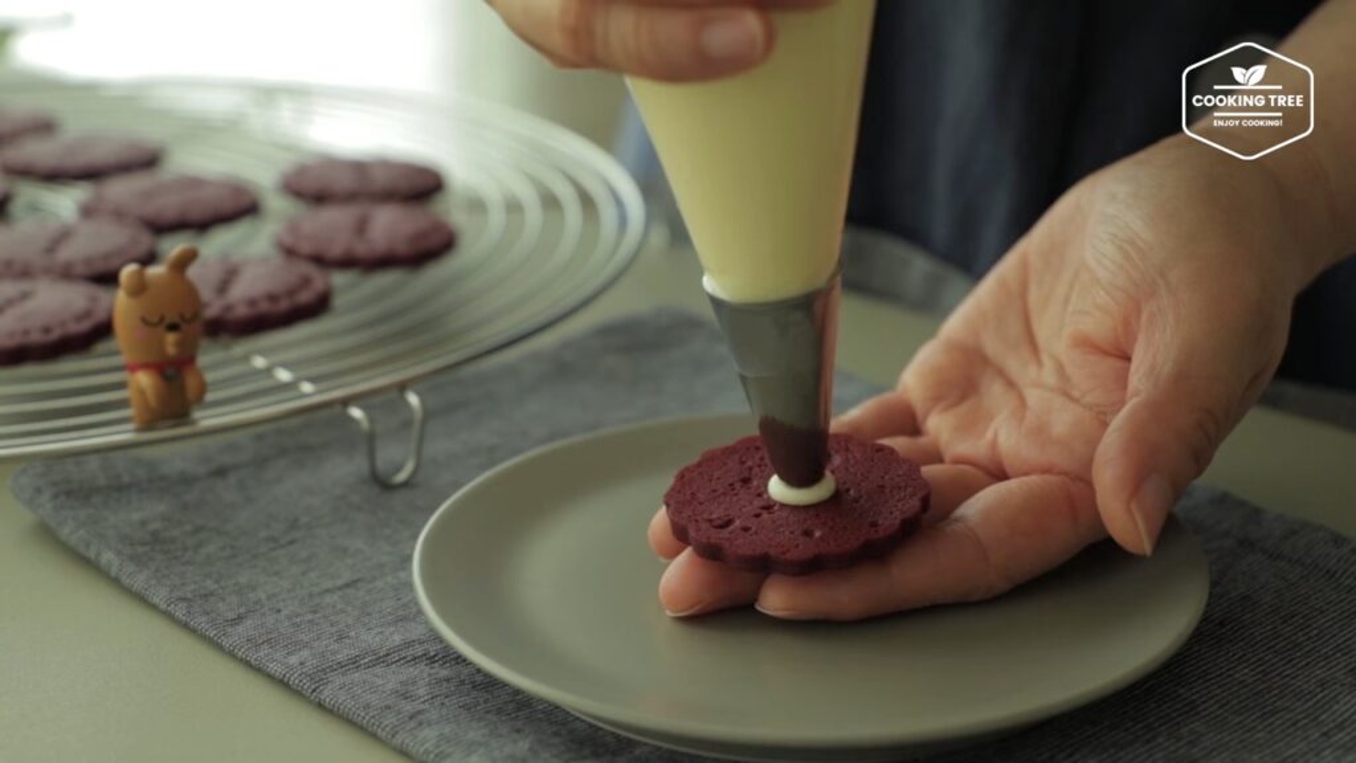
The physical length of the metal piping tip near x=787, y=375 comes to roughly 4.4 cm.
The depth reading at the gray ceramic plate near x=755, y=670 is 59.7 cm.
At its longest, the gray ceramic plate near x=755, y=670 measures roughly 18.0 cm.
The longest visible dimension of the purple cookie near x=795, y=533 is 6.5 cm.
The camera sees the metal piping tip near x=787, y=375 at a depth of 60.2 cm.
